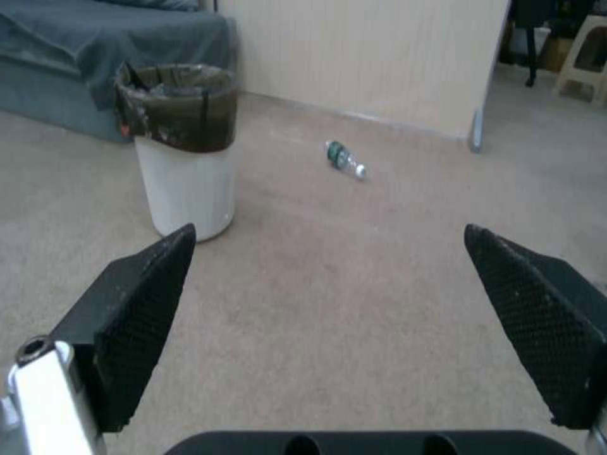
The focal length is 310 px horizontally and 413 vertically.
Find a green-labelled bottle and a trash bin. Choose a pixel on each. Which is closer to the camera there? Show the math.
Green-labelled bottle: at (346, 160), depth ≈ 101.0 cm
Trash bin: at (184, 146), depth ≈ 59.1 cm
Comparison: 59.1 < 101.0
Closer to the camera: trash bin
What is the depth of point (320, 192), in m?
0.888
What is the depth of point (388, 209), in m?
0.846
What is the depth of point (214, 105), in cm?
58.3
